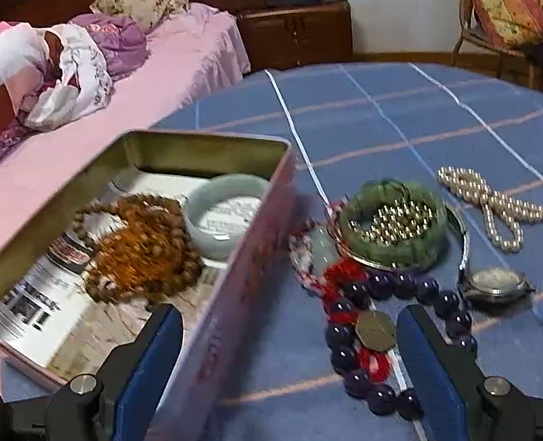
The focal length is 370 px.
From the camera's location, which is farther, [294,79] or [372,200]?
[294,79]

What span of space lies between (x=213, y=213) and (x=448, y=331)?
178 mm

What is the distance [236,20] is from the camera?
157.3 cm

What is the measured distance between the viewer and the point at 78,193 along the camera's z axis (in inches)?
10.05

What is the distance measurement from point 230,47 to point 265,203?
1.390 m

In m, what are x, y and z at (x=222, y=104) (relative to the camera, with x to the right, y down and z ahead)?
(-0.056, -0.130, 0.401)

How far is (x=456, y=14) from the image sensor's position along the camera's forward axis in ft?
5.836

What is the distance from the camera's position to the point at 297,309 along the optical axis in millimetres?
204

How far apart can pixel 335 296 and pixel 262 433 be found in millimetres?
84

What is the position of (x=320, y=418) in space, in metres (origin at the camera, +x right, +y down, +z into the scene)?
(0.022, 0.091, 0.153)

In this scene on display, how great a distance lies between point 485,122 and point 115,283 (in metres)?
0.351

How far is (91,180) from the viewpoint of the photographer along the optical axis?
0.265 meters

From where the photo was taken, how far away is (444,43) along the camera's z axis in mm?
1917

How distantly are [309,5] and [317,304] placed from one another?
68.05 inches

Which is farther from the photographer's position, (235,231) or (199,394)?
(235,231)

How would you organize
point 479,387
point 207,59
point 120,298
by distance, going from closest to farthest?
point 479,387 < point 120,298 < point 207,59

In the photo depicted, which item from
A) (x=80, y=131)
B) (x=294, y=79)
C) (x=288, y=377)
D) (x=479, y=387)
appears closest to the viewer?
(x=479, y=387)

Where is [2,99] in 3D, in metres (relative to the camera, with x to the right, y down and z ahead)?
(-0.701, -0.306, 0.744)

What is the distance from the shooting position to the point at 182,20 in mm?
1451

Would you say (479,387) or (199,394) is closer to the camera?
(479,387)

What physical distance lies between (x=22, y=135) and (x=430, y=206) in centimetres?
105.8

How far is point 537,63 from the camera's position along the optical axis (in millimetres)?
976

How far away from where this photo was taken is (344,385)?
16.2cm
